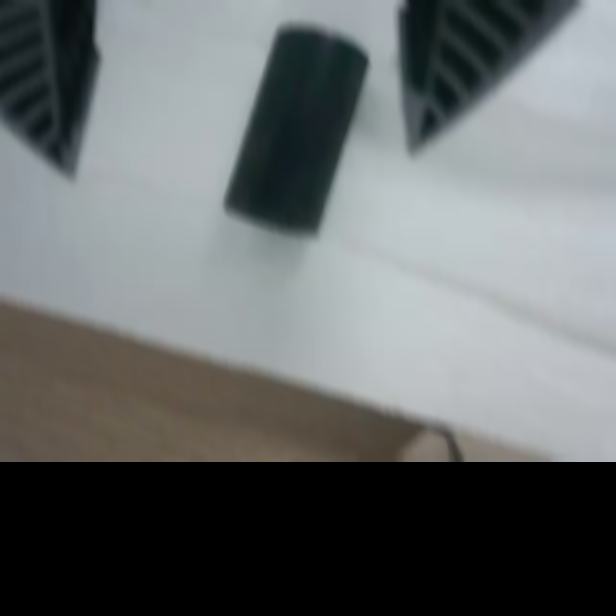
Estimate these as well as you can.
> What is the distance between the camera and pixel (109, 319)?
about 182 mm
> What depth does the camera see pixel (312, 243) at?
about 176 mm
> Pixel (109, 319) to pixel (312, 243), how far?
about 90 mm
